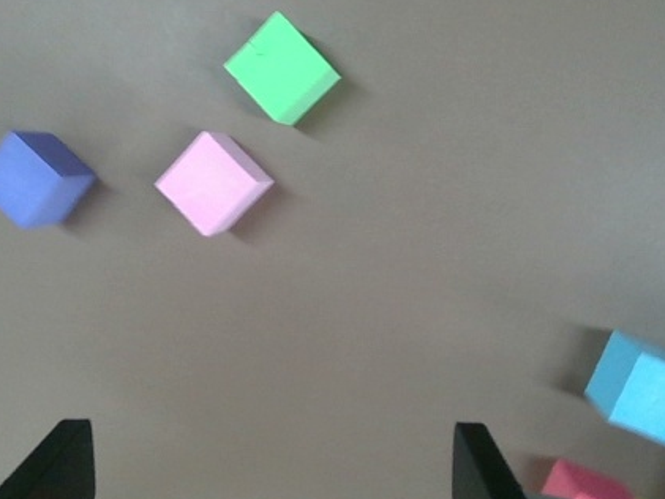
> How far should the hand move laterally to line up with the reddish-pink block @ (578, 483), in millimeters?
right by 228
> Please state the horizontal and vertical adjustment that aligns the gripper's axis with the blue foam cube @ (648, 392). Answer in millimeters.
right by 265, down by 89
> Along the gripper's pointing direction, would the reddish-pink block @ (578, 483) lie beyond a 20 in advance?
no
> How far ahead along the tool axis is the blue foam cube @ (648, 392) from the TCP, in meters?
0.289
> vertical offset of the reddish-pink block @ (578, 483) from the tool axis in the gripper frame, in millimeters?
down by 177
